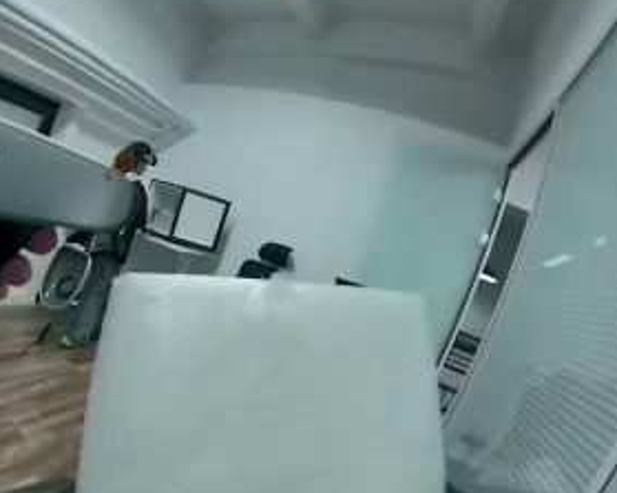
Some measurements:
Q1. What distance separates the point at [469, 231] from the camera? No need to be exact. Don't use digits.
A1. eight feet

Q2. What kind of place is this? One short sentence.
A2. It's an indoor room with white walls, a wood-look floor and a glass partition.

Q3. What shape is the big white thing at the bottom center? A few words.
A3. roughly rectangular, with rounded corners

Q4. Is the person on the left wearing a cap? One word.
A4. Yes

